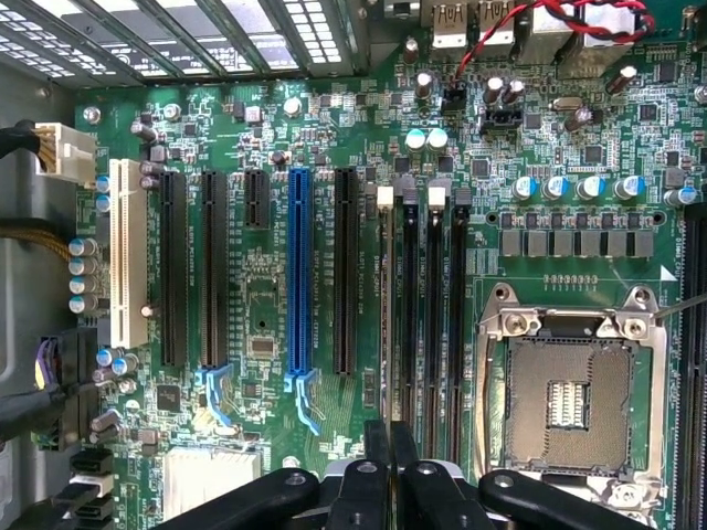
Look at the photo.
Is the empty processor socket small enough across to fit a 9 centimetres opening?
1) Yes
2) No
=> 1
